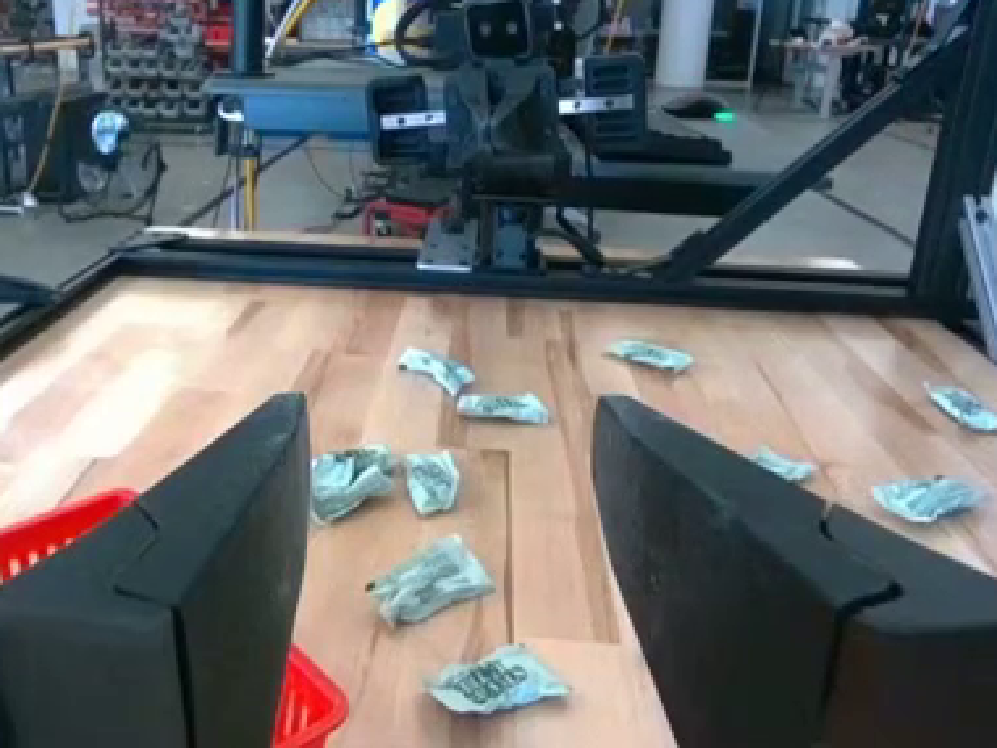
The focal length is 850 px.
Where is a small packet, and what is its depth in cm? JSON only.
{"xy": [518, 678], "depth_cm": 31.9}
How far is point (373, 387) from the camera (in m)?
0.55
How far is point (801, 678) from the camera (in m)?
0.06
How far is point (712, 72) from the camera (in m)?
3.92
